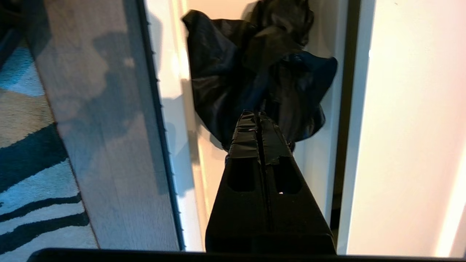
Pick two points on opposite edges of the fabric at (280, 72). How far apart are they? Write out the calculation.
Real size ~ 16.3 cm
Edges: (191, 85), (336, 65)
Size in pixels = sqrt((336 - 191)**2 + (85 - 65)**2) = 146 px
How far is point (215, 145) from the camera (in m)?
0.338
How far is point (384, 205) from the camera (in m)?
0.305
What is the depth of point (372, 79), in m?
0.241
